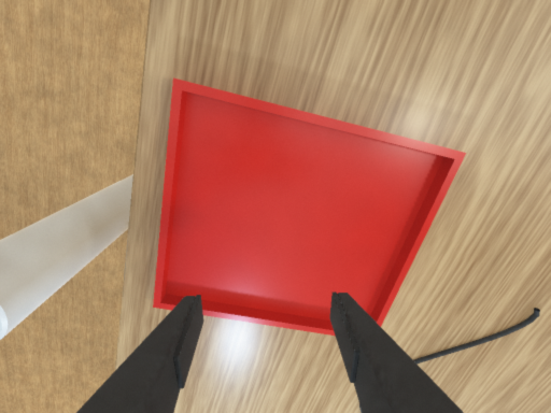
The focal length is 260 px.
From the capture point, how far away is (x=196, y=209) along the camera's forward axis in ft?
0.790

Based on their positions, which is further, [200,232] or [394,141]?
[200,232]

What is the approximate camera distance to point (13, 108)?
3.157 ft

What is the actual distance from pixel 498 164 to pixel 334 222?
15.9 cm

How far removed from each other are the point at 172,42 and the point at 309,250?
0.213 m

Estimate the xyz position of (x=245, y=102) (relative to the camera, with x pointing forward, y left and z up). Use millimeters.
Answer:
(196, 23, 79)

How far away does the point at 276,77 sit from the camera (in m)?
0.206

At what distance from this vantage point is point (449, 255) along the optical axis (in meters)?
0.272

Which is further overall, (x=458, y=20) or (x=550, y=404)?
(x=550, y=404)

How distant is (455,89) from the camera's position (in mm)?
214

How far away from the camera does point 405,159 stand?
230 mm

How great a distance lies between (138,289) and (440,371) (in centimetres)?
38.7

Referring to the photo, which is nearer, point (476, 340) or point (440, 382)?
point (476, 340)

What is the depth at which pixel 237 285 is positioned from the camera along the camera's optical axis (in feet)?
0.896

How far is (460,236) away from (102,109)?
1171 mm

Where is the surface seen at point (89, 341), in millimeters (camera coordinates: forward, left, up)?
(1378, 993, -723)

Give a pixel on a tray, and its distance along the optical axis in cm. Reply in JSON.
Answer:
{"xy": [288, 210], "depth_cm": 24.4}

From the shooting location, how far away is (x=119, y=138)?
1.013m
